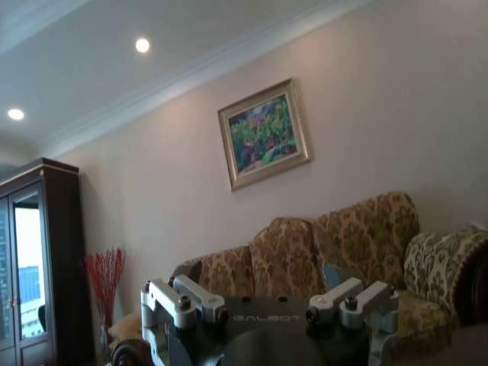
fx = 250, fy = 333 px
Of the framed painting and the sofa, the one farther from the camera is the framed painting.
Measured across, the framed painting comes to 2.6 feet.
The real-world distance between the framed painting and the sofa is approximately 3.3 feet.
